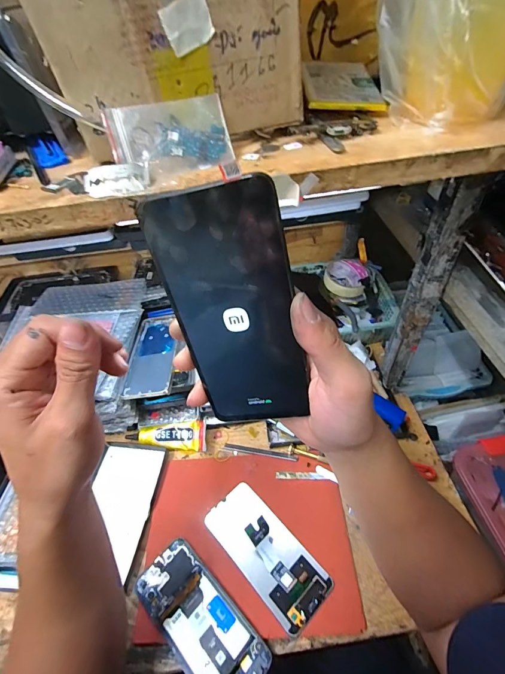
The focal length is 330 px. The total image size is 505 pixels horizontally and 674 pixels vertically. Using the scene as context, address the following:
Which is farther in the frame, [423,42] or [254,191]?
[423,42]

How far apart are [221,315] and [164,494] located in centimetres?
36.6

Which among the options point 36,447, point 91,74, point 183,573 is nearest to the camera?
point 36,447

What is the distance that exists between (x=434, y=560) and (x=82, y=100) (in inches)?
17.56

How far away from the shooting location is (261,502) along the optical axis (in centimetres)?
45.0

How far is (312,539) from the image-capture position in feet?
1.371

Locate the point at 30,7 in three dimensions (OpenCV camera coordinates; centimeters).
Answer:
(-13.0, -19.3, 19.6)

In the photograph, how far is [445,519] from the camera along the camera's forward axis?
0.274m

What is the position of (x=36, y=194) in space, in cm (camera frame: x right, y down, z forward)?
(-15.2, -10.0, 23.5)

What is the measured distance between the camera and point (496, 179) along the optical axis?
0.378 metres

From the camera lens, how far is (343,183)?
234mm

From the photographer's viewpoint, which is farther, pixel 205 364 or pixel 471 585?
pixel 471 585

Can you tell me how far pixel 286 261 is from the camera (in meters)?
0.179

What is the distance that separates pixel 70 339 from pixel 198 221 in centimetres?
9.9

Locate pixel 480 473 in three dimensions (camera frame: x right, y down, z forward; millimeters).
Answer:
(331, 197, 485)

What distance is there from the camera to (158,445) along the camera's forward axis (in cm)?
50.8

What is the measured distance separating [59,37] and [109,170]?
3.03 inches

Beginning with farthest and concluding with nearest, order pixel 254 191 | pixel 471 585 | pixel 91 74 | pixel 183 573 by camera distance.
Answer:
pixel 183 573
pixel 471 585
pixel 91 74
pixel 254 191

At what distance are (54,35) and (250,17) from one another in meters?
0.121

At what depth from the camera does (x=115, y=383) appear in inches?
18.42

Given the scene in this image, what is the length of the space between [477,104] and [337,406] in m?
0.237

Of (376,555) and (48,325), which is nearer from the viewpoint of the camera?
(48,325)

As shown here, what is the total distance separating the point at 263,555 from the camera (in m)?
0.404
